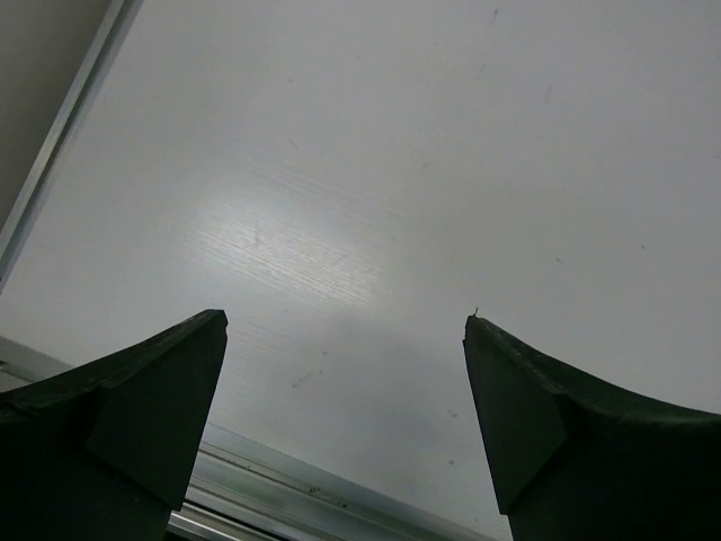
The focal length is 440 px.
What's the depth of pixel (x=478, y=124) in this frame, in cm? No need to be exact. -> About 39 cm
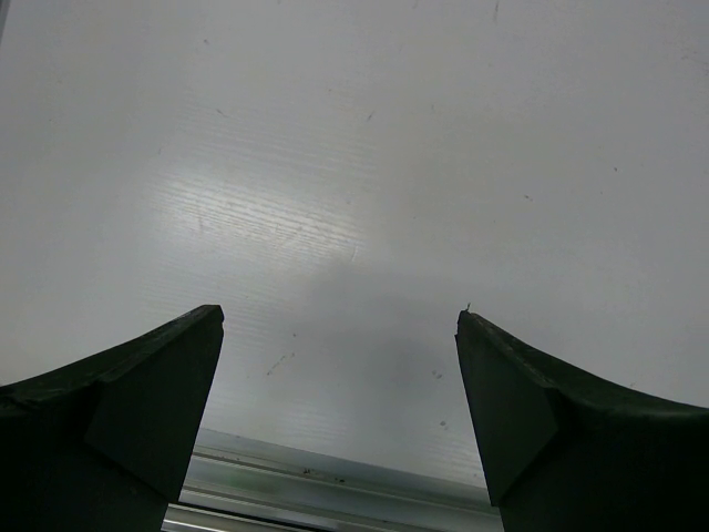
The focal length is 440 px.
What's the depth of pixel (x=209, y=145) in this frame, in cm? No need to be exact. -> About 34 cm
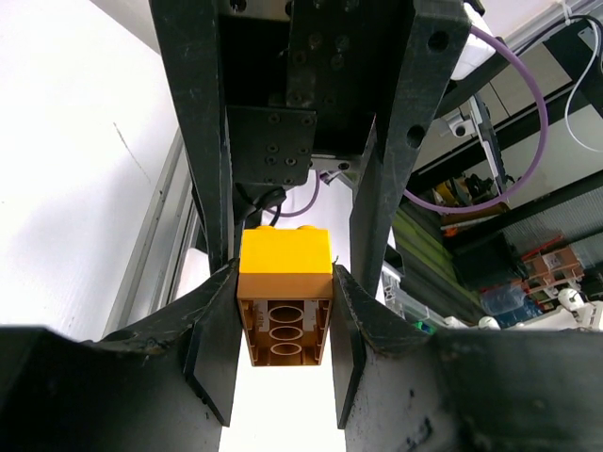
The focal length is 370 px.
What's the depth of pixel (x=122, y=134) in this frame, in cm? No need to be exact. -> About 52 cm
